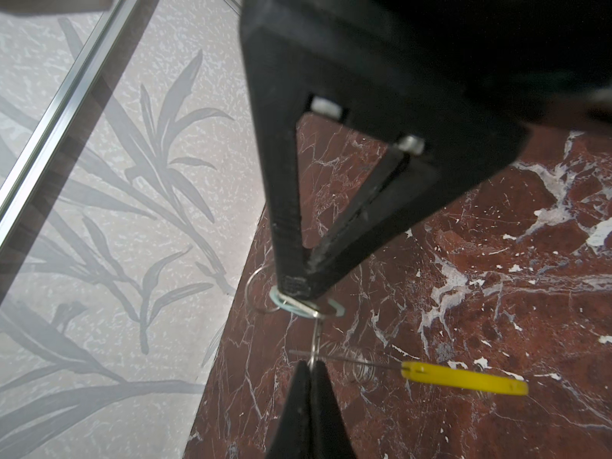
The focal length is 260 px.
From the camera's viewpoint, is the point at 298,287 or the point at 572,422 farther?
the point at 572,422

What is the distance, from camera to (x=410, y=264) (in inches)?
11.74

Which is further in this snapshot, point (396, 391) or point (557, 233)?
point (396, 391)

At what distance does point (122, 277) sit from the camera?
0.501 metres

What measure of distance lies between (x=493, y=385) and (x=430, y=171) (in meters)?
0.224

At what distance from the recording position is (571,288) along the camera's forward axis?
19.2 cm

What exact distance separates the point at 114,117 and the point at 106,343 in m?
0.395

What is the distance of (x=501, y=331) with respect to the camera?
0.216m

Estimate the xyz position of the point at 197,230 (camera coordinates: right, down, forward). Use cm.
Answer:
(-24.2, 0.1, 58.3)

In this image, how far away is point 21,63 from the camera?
421 mm

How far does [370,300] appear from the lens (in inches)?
12.69

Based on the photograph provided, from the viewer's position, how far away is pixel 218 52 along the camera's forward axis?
2.003 feet

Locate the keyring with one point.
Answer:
(297, 306)

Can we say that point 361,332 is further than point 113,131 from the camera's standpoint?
No

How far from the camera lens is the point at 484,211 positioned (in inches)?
10.12

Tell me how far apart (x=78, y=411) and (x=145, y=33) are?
0.672m

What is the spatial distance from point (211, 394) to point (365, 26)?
617mm

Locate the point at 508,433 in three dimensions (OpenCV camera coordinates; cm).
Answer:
(15.4, 14.5, 19.2)
